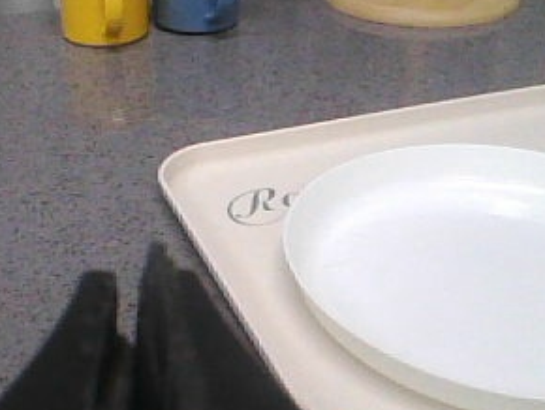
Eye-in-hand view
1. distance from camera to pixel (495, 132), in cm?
About 55.6 cm
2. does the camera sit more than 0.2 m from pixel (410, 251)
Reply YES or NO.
YES
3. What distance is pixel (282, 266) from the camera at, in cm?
About 43.1 cm
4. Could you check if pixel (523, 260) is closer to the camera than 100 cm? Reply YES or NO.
YES
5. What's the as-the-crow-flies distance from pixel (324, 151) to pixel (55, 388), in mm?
About 442 mm
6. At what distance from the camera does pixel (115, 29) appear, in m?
About 0.653 m
